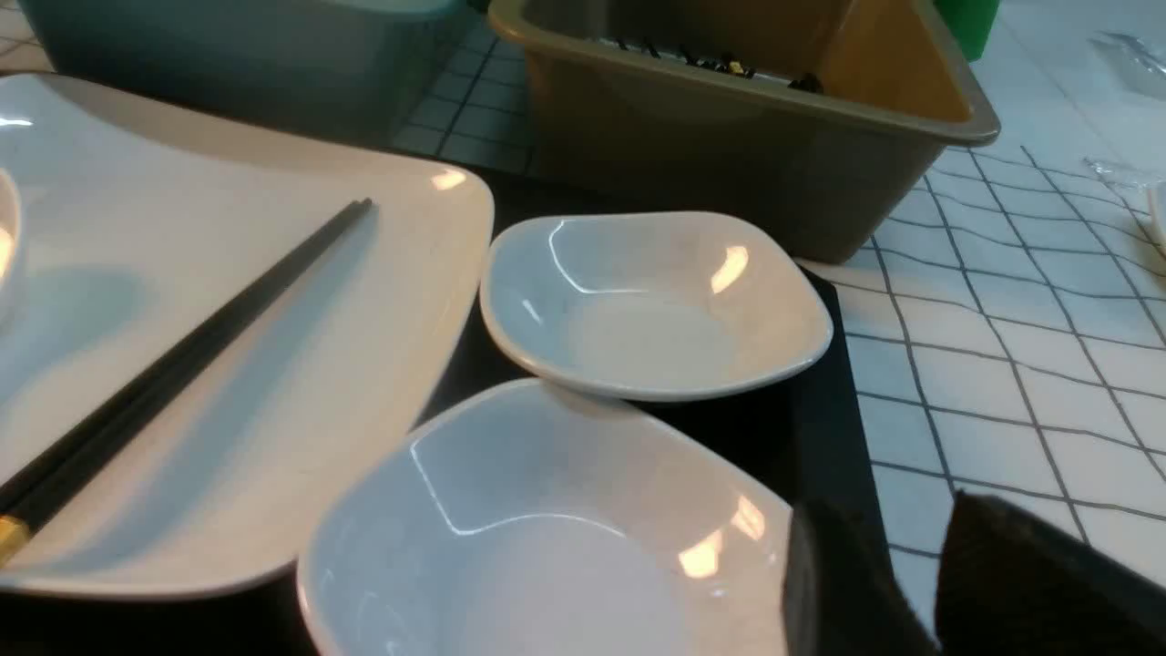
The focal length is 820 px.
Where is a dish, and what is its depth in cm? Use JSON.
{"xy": [658, 306], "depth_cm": 37.6}
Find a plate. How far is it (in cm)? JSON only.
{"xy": [557, 531], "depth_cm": 27.4}
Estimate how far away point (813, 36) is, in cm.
61.5
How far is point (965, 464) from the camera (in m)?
0.342
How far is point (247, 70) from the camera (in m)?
0.404
